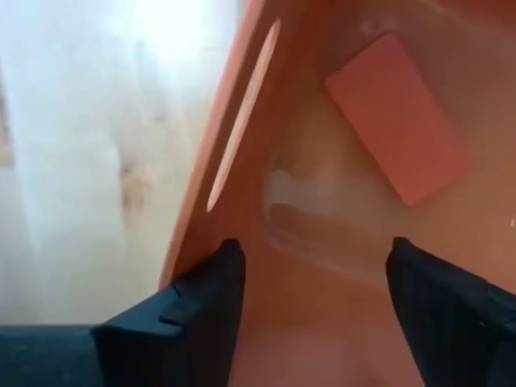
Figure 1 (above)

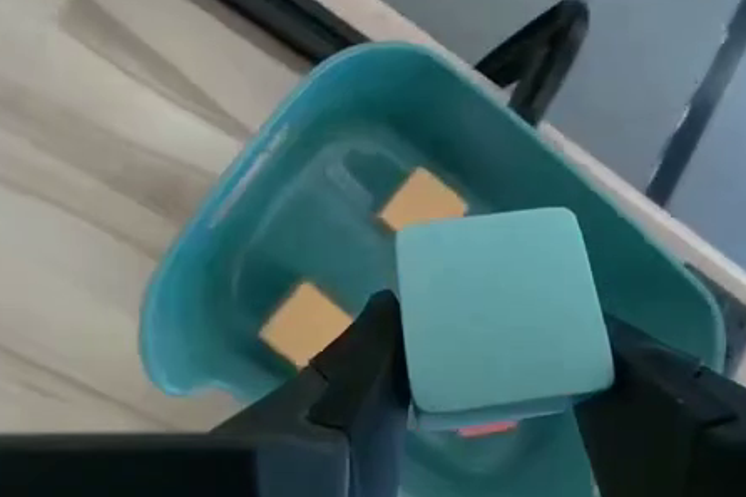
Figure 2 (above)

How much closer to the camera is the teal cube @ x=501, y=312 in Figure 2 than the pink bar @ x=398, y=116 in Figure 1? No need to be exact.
0.05 meters
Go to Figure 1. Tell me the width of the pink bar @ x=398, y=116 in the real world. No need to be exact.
0.03 meters
